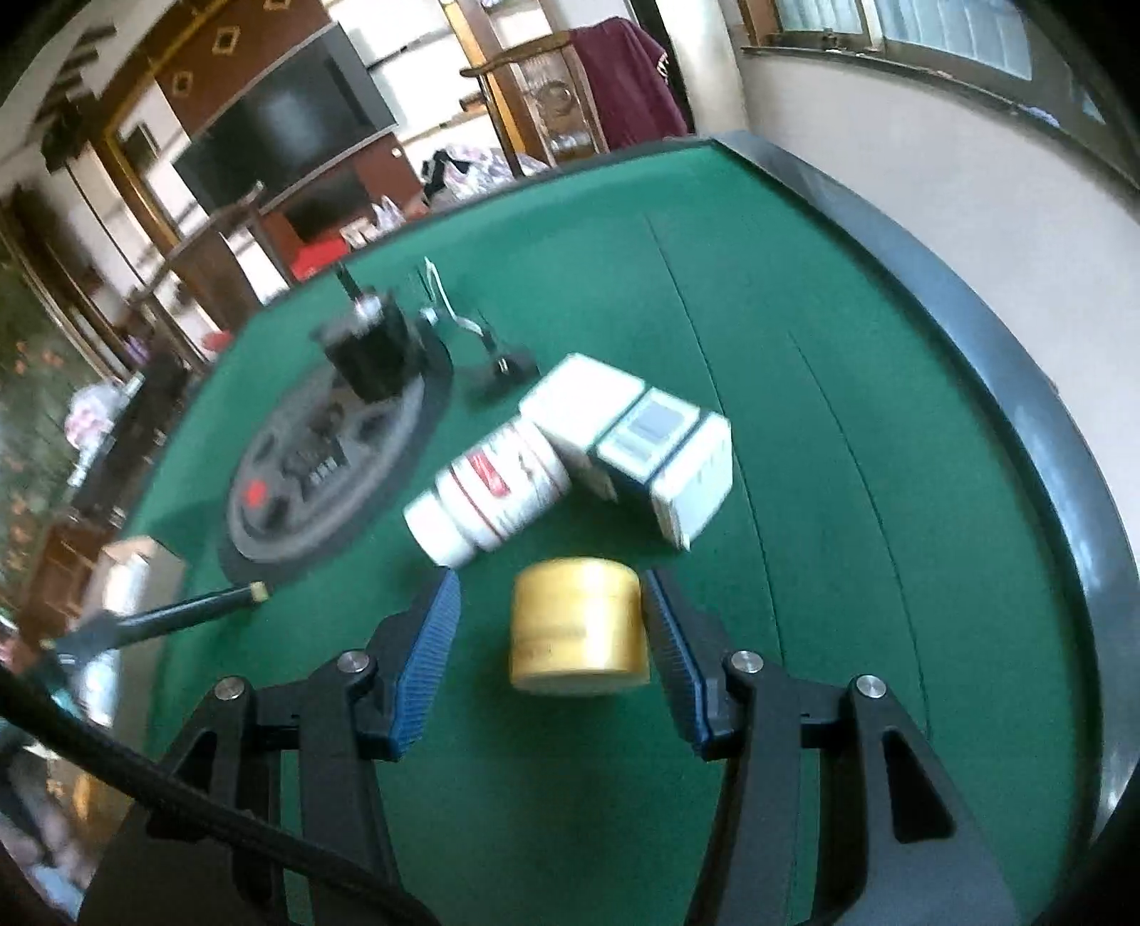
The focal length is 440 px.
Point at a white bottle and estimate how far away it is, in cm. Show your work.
Position in the image: (492, 490)
Endpoints: (420, 544), (552, 447)
Span in the image = √((552 − 420)² + (544 − 447)²) = 164 px
Real span ≈ 6.0 cm
Depth = focal length × real span / span in the image = 440 × 6.0 / 164 = 16.1 cm
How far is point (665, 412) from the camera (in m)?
0.143
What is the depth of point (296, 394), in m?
0.339
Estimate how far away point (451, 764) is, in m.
0.128
